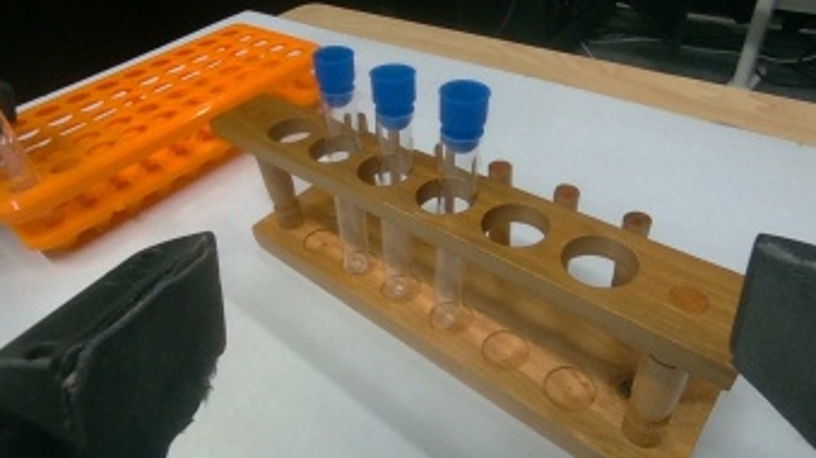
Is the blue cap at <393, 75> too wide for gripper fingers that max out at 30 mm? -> no
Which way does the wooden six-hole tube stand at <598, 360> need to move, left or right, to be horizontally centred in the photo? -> left
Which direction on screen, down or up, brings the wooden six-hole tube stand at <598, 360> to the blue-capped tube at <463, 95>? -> up
